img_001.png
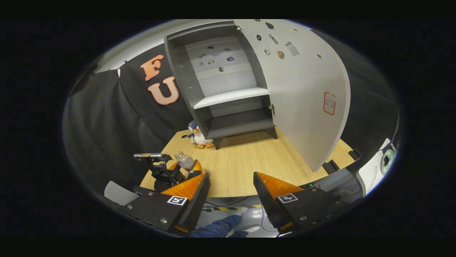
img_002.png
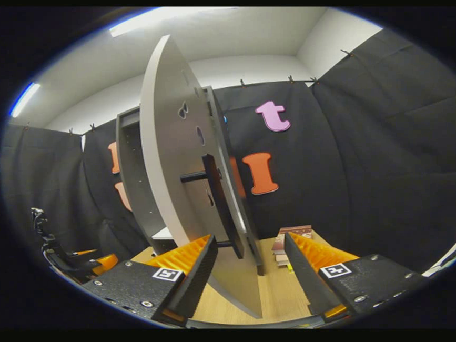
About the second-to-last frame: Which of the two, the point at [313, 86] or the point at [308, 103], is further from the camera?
the point at [308, 103]
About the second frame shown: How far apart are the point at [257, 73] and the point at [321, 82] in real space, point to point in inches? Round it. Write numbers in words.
thirty-six inches
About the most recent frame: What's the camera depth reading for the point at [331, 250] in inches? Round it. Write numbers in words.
three inches
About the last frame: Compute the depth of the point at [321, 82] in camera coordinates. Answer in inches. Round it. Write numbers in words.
forty-one inches
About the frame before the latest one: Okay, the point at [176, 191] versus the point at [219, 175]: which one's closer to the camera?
the point at [176, 191]
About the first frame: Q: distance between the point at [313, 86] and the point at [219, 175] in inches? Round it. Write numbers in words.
twenty-one inches
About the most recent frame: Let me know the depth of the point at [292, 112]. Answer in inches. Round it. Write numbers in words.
forty-four inches
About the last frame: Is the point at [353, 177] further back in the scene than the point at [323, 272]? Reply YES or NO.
YES
